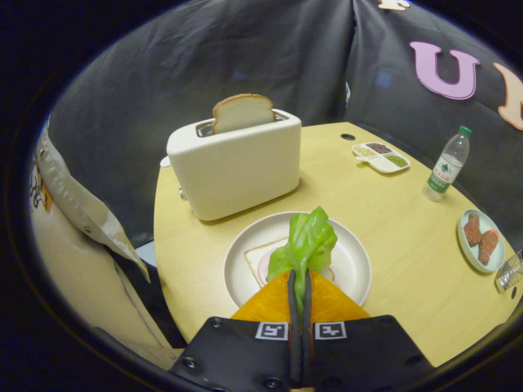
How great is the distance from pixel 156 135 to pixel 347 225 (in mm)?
837

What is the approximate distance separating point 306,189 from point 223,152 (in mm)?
217

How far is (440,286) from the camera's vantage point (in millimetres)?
158

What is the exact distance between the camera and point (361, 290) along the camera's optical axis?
184mm

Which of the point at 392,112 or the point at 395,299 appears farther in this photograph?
the point at 392,112

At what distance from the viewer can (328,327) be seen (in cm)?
5.6

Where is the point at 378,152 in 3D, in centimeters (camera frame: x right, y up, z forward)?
(33.2, 15.2, 44.6)

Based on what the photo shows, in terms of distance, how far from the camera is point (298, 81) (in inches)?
27.14

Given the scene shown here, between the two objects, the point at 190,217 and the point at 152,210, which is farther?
the point at 152,210

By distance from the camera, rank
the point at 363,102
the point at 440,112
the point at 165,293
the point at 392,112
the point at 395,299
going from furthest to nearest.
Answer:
the point at 363,102 → the point at 392,112 → the point at 440,112 → the point at 165,293 → the point at 395,299

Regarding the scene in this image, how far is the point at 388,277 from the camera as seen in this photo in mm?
212

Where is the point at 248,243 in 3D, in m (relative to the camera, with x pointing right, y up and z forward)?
(-0.022, -0.081, 0.264)

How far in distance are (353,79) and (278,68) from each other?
1.177 ft

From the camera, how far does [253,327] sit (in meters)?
0.06

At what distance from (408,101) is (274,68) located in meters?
0.58

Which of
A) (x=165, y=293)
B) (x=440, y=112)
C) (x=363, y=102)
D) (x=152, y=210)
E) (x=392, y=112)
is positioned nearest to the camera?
(x=165, y=293)

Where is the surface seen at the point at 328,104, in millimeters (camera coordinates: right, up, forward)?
(298, 519, 750)

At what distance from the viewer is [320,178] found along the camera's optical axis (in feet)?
1.35

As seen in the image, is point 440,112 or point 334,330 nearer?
point 334,330

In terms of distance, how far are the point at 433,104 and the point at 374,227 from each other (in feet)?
1.92

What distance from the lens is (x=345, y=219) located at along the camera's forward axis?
0.32 meters

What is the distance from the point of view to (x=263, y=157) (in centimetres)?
27.7

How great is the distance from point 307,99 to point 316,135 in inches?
12.62
